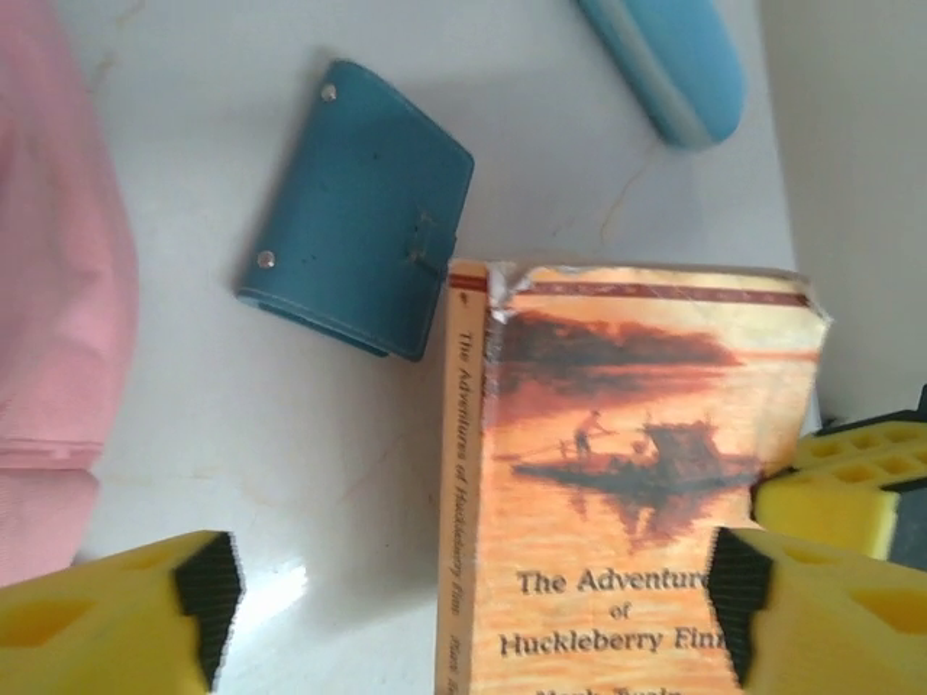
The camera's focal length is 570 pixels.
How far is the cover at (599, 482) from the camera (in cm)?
19.1
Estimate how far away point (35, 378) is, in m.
0.127
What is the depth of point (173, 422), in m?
0.202
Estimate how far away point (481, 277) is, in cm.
16.5
